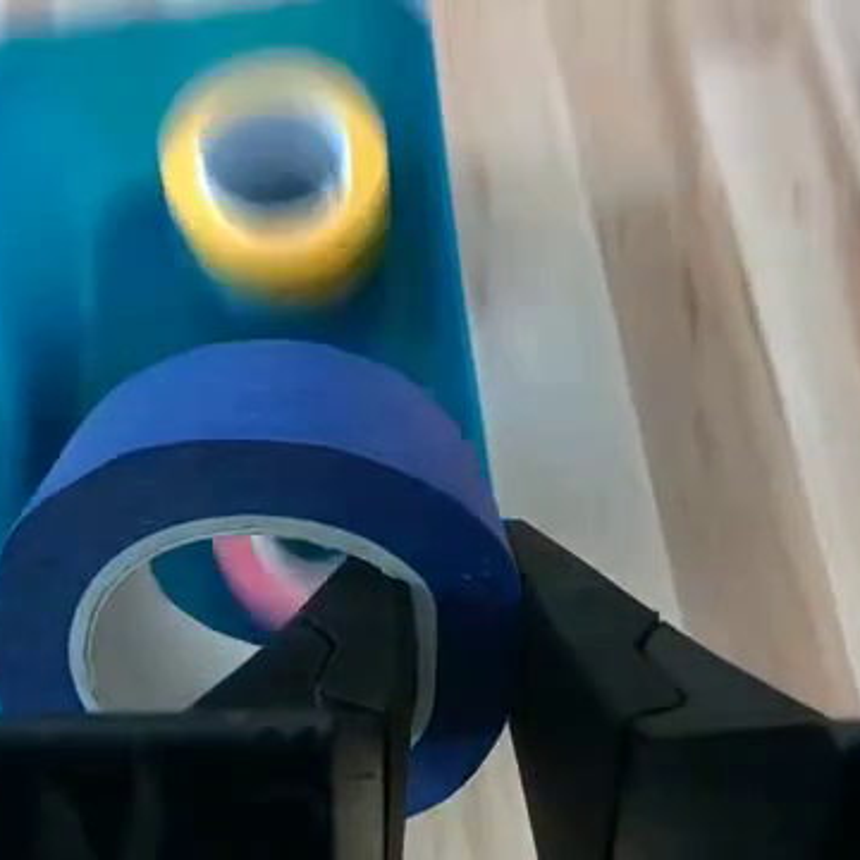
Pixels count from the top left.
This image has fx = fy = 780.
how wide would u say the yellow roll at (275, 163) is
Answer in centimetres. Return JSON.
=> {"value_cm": 5.9}
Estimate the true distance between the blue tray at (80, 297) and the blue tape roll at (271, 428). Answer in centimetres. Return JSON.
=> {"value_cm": 19.8}
